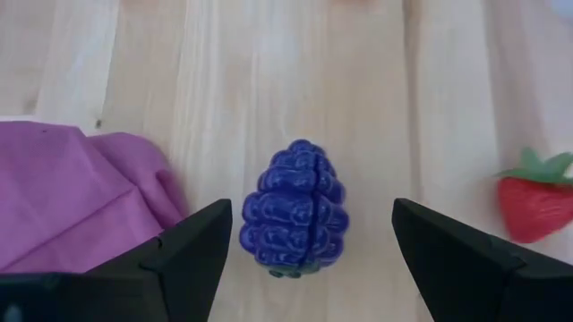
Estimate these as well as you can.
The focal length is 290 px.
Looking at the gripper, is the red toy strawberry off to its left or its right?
right
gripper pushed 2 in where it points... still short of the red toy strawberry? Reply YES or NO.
NO
